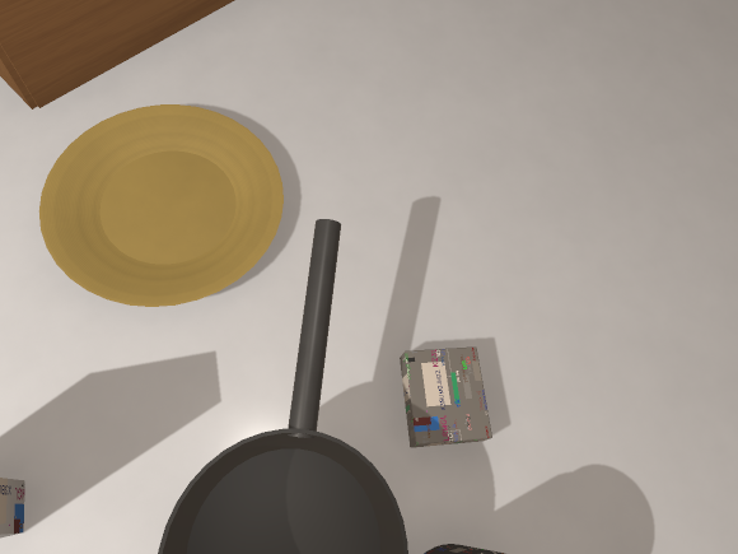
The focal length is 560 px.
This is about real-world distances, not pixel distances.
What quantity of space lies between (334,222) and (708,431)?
0.438 m

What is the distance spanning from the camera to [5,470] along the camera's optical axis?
0.475 meters

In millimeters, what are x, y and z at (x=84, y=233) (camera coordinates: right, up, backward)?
(-279, 43, -549)

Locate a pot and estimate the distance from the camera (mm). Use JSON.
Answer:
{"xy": [288, 511], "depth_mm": 489}

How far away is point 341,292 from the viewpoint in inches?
22.56

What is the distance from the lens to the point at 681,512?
0.537 m

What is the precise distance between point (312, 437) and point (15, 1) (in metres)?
0.471

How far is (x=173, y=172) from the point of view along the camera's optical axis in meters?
0.593

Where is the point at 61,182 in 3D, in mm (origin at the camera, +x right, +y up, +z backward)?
(-308, 95, -557)

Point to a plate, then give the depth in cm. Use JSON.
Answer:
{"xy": [160, 205], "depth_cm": 57.7}

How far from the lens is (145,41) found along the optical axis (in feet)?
2.113

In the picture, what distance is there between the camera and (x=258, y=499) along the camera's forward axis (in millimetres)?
489

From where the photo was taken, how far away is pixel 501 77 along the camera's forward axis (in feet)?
2.348

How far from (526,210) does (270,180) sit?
0.294m

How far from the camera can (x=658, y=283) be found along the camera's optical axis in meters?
0.629
